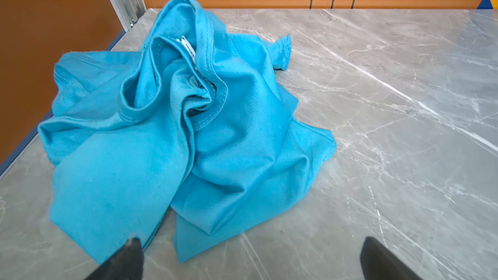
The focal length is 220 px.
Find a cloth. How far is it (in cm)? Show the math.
Position in the image: (172, 127)
Endpoints: (53, 191), (276, 81)
Apparent size = √((276 − 53)² + (191 − 81)²) = 249 px
Physical size ≈ 18.3 cm
Depth = focal length × physical size / apparent size = 220 × 18.3 / 249 = 16.2 cm
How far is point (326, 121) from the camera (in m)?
0.218
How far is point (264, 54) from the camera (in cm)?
20.0
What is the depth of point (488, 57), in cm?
26.6
